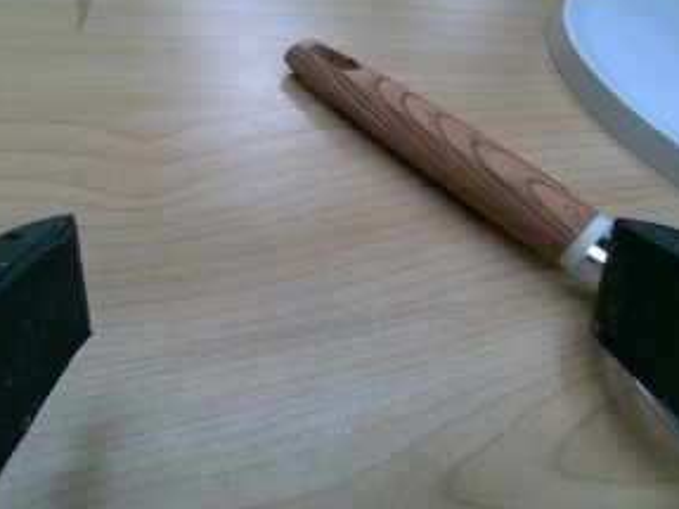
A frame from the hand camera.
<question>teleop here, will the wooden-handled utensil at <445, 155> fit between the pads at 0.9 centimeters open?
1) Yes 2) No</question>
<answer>2</answer>
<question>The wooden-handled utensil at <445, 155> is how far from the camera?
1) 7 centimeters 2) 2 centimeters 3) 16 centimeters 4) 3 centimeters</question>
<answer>3</answer>
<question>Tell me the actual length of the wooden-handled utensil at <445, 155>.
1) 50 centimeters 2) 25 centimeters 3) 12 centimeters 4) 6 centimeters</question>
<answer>3</answer>
